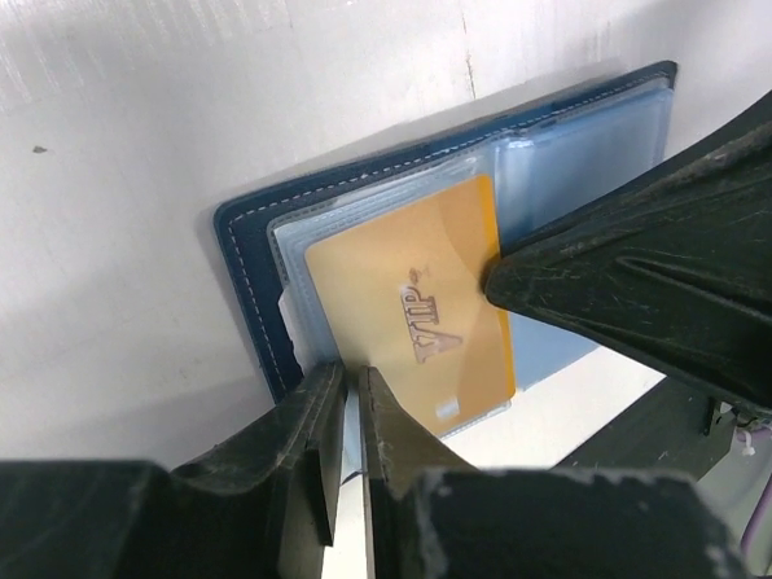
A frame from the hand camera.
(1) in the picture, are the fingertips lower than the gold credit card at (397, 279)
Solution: yes
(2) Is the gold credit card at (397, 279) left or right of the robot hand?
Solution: right
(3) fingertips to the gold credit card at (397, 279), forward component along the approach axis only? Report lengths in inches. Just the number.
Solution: 0.7
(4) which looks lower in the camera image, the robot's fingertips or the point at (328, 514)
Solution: the point at (328, 514)
